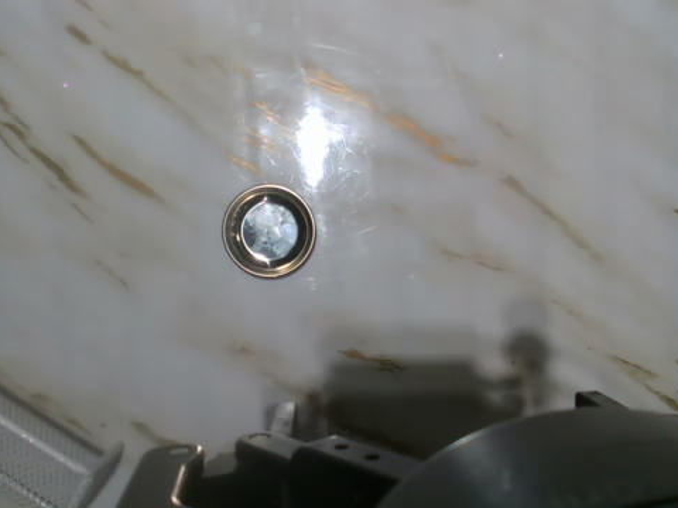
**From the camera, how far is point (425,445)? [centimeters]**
43.2 centimeters

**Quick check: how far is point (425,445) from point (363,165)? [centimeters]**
19.2 centimeters

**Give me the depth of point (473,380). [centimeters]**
43.1 centimeters

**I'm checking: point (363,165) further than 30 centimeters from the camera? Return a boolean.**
True

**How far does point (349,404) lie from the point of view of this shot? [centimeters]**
43.0 centimeters

